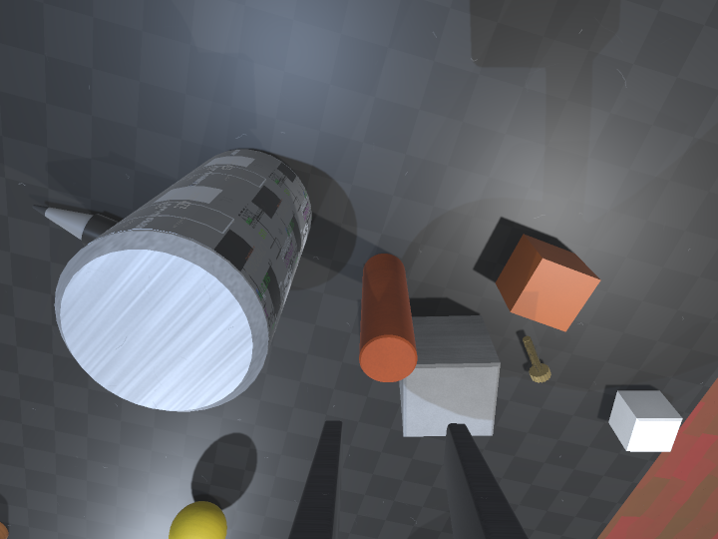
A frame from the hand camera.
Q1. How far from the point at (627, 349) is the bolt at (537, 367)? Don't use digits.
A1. fifty-seven millimetres

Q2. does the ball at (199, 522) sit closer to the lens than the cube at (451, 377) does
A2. no

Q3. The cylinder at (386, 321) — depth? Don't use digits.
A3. one hundred ninety-six millimetres

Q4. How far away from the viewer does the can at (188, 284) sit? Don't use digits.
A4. one hundred thirty-four millimetres

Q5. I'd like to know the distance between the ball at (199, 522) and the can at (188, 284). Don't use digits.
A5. two hundred sixty-three millimetres

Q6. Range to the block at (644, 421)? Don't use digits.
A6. two hundred seventy-four millimetres

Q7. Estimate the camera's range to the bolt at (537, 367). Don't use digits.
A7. two hundred eighty-two millimetres

